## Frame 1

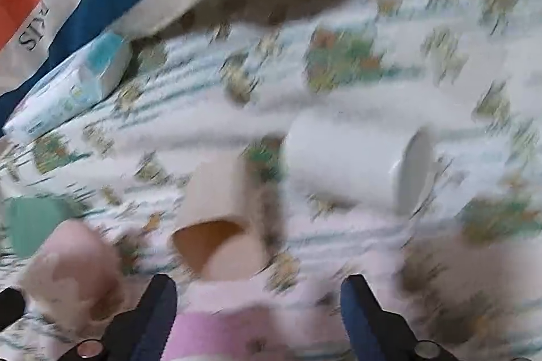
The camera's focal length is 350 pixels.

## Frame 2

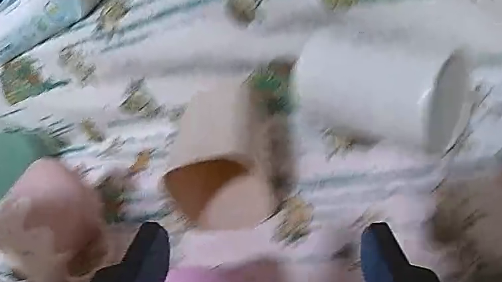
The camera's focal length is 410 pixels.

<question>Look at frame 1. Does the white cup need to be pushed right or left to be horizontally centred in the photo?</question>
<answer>left</answer>
